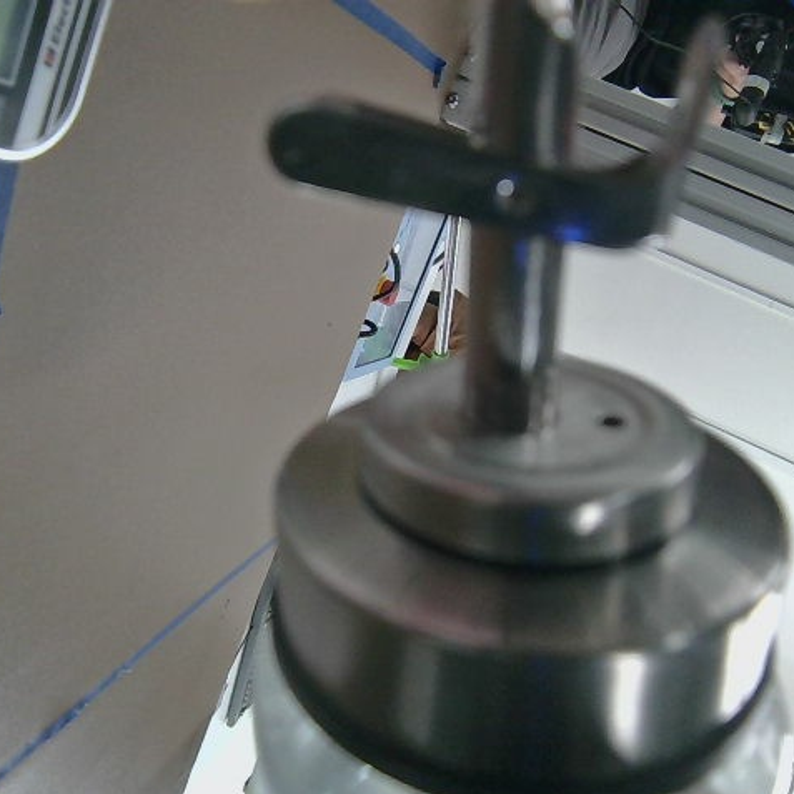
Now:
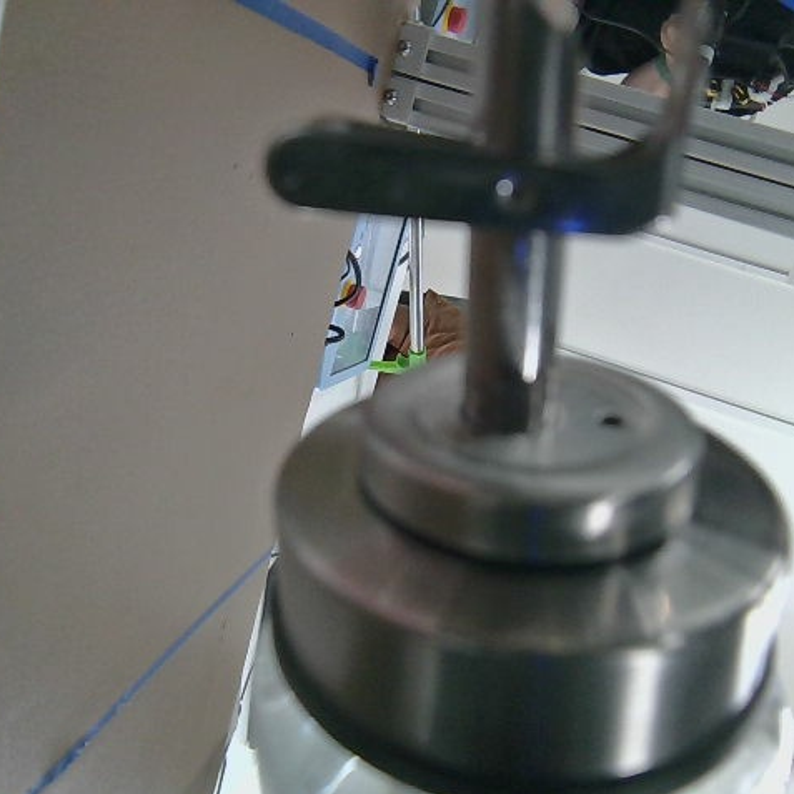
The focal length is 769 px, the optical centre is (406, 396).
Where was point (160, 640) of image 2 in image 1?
[167, 611]
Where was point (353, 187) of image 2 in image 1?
moved
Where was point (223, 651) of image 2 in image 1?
[223, 629]
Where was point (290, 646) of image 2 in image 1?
on the gripper
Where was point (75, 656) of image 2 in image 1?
[88, 619]
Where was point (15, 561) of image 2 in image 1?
[47, 521]
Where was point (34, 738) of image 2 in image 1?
[39, 694]
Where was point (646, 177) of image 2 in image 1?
moved
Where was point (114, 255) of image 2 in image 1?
[178, 231]
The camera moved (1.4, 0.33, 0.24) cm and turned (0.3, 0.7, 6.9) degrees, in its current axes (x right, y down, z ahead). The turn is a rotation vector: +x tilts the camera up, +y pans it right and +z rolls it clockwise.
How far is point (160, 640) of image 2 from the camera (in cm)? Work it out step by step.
Match in image 1: (167, 611)
Lens distortion: small
With the camera's turn undone = (167, 611) rotated by (-0.3, -0.7, -6.9) degrees = (184, 644)
Disparity in x = 184 − 160 = 24 px
Pixels from centre = 184 − 406 = -222 px
Depth = (focal length × move right − pixels from centre × move ahead) / disparity = (769 × 1.4 − (-222) × 0.24) / 24 = (1076.6 − (-53.28)) / 24 = 1129.88 / 24 = 47.1 cm
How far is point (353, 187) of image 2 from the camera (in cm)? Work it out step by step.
Match in image 1: it moved, so can't triangulate
Depth ≈ 12.1 cm
